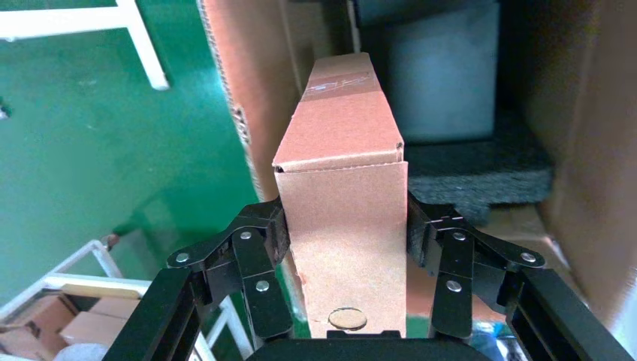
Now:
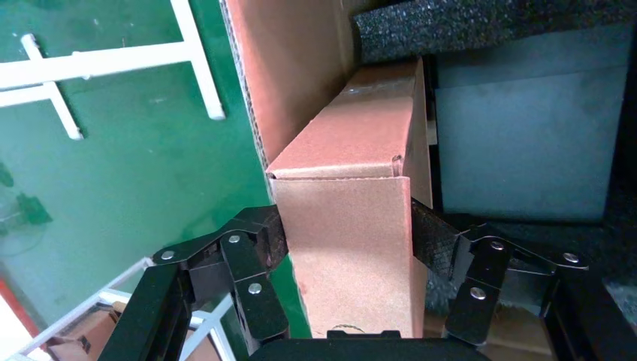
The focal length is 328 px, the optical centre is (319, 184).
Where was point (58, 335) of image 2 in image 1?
[2, 324]
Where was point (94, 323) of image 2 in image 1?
[41, 308]
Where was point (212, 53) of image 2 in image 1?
[151, 21]
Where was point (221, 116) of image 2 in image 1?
[165, 86]
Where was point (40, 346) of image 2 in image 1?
out of view
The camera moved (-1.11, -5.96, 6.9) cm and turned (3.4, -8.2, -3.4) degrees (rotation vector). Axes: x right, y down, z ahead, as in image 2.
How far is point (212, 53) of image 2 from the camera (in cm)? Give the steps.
In image 1: (151, 21)
Lens distortion: small
Corrected for the turn = (151, 21) rotated by (-3.4, 8.2, 3.4) degrees = (218, 45)
Shift in y = 45 − 53 = -8 px, too small to triangulate
Depth by eye ≈ 98.9 cm
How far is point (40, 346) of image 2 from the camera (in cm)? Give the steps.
In image 1: out of view, so can't triangulate
Depth by eye ≈ 121.2 cm
